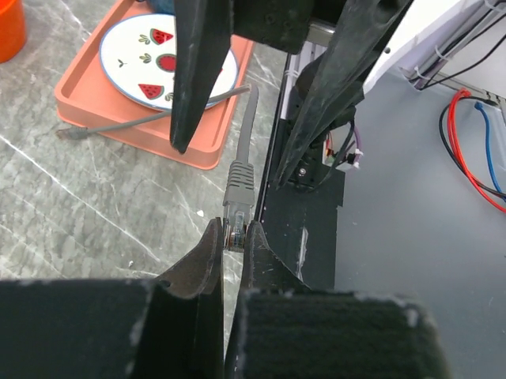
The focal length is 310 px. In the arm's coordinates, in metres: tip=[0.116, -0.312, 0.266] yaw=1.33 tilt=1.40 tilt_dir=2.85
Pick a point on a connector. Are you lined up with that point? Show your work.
Connector: at (239, 193)
Going straight down, the gripper lands at: (239, 228)
Gap right in the picture ≈ -0.003 m
Gap up in the picture ≈ 0.012 m
Picture right, in the arm's axes = (cos(yaw), sin(yaw)) = (cos(1.33), sin(1.33)) = (0.238, 0.971)
Picture up, in the arm's axes = (-sin(yaw), cos(yaw)) = (-0.971, 0.238)
Move = gap right · picture right + gap up · picture up = -0.003 · (0.238, 0.971) + 0.012 · (-0.971, 0.238) = (-0.012, 0.000) m
New position = tip + move = (0.116, -0.312) + (-0.012, 0.000) = (0.104, -0.312) m
Length of the move = √((-0.012)² + 0.000²) = 0.012 m
Lined up (within 0.02 m)? 0.012 < 0.02, so yes
